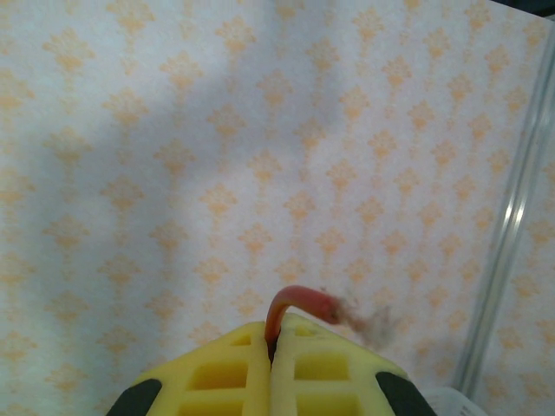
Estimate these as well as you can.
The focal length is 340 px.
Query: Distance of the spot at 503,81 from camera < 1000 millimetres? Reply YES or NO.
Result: YES.
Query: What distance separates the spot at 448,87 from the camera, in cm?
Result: 62.7 centimetres.
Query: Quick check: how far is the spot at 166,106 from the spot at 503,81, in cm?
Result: 63.4 centimetres.
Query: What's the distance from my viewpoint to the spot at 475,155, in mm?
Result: 684 millimetres.
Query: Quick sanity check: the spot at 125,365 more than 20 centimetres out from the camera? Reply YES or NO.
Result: YES.
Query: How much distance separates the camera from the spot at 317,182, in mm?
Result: 595 millimetres.
